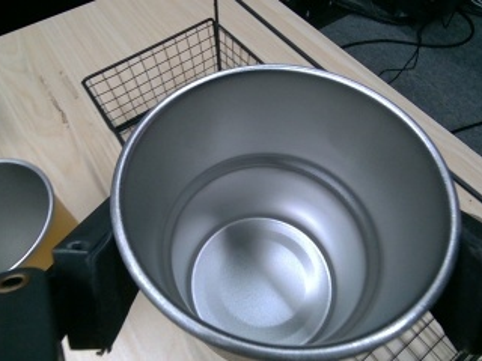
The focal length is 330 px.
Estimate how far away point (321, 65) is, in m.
0.407
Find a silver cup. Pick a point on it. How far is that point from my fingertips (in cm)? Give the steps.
Where the fingertips would meet: pixel (265, 199), depth: about 11.2 cm
Silver cup: pixel (285, 211), depth: about 12.3 cm
Forward = object depth - fingertip depth = 12.3 - 11.2 = 1.1 cm
Right of the fingertips: about 0.9 cm
Down from the fingertips: about 0.5 cm
Distance = sqrt(forward^2 + right^2 + down^2) = sqrt(1.1^2 + 0.9^2 + 0.5^2) = 1.5 cm
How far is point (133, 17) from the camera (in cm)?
46.0
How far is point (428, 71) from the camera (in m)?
1.316
